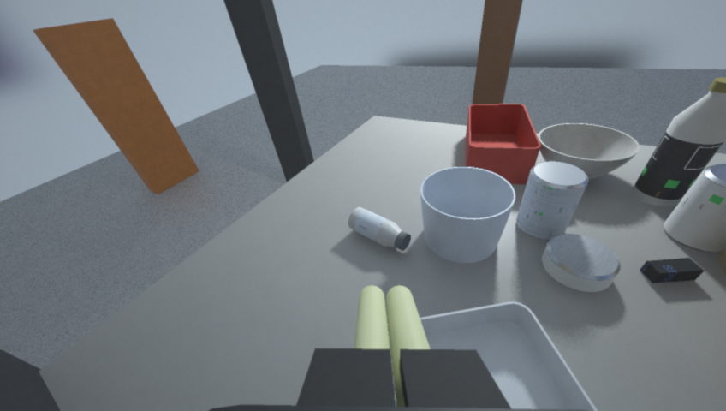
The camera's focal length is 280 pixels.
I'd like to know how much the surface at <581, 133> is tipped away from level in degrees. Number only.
68
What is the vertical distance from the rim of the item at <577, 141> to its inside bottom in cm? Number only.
7.0
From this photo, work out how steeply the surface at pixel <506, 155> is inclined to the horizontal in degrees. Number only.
90
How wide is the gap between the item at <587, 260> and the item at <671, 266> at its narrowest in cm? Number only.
4.1
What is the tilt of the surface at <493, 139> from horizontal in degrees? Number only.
0
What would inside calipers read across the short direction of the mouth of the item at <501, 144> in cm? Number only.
12.4
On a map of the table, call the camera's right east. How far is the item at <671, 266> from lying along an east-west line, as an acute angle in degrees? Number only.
0
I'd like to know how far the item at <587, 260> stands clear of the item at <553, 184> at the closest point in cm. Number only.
1.5
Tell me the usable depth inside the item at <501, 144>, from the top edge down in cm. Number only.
8.0
